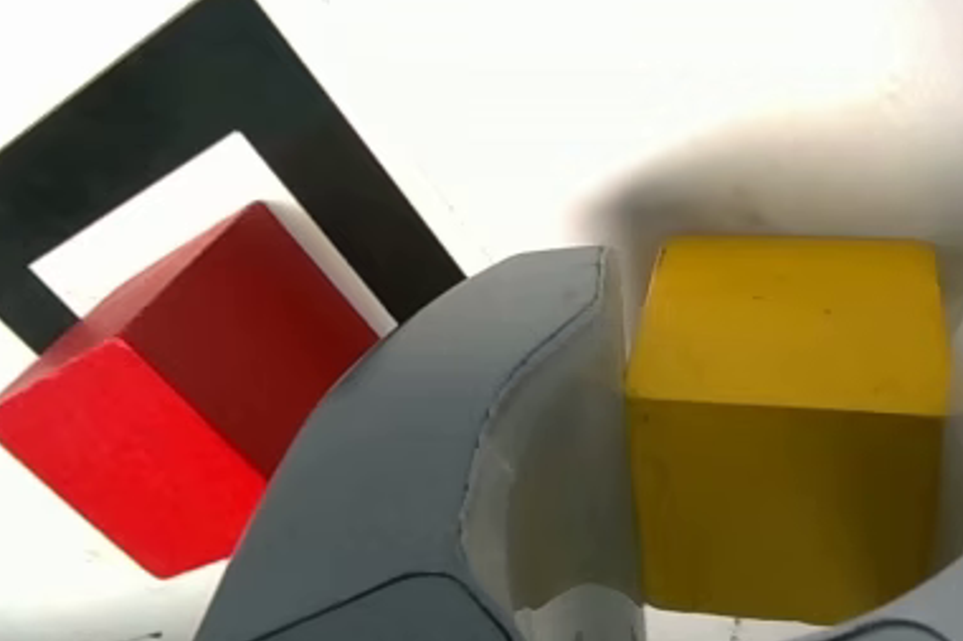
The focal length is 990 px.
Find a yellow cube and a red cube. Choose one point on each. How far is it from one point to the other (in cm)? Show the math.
Yellow cube: pixel (784, 447), depth: about 11.8 cm
Red cube: pixel (173, 383), depth: about 13.8 cm
Difference across the image: about 8.3 cm
Depth difference = 13.8 - 11.8 = 2.0 cm
Distance = sqrt(difference across the image^2 + depth difference^2) = sqrt(8.3^2 + 2.0^2) = 8.5 cm
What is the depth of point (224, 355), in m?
0.148
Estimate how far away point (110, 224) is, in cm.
17.4
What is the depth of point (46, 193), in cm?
17.3
